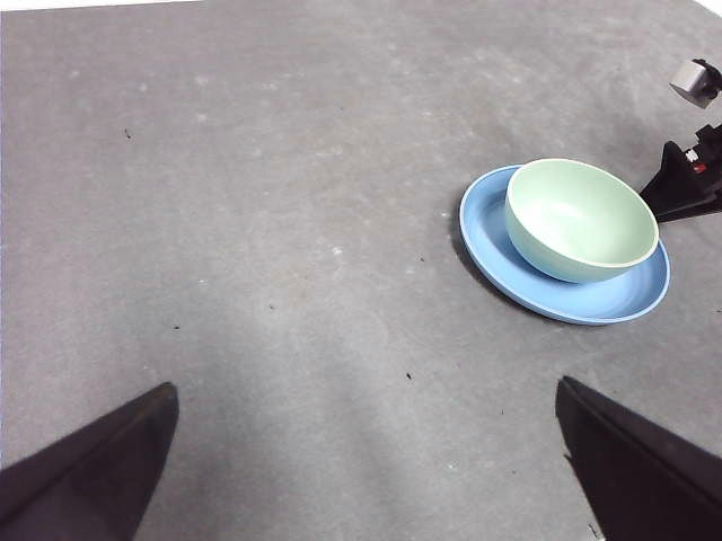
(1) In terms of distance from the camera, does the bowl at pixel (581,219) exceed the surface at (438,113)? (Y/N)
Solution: N
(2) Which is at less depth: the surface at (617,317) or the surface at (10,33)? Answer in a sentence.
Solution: Checking the surface at (617,317) against the surface at (10,33), the one with less depth is the surface at (617,317).
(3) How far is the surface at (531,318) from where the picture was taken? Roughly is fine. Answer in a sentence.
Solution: In camera coordinates, the surface at (531,318) has a depth of 446 mm.
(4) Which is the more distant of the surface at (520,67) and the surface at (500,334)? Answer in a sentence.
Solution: Of the two, the surface at (520,67) and the surface at (500,334), the farther is the surface at (520,67).
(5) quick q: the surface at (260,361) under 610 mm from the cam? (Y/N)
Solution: Y
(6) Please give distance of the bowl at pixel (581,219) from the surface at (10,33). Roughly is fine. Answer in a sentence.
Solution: The vector from the bowl at pixel (581,219) to the surface at (10,33) has a length of 682 mm.
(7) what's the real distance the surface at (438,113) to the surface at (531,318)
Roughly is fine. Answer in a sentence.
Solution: The surface at (531,318) lies at a distance from the surface at (438,113) of about 299 mm.
